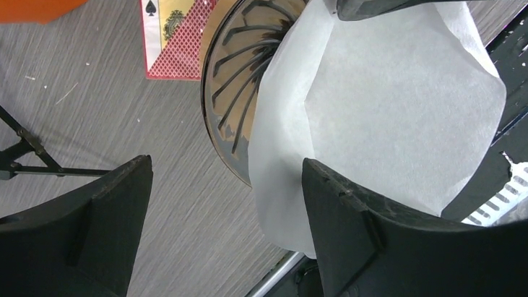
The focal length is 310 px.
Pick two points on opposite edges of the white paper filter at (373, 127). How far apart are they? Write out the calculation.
True size ≈ 8.8 cm
Endpoints: (256, 110), (489, 144)
Size in pixels = √((489 − 256)² + (144 − 110)²) = 235 px
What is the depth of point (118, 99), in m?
0.31
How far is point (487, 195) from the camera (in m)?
0.30
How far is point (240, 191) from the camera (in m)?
0.33
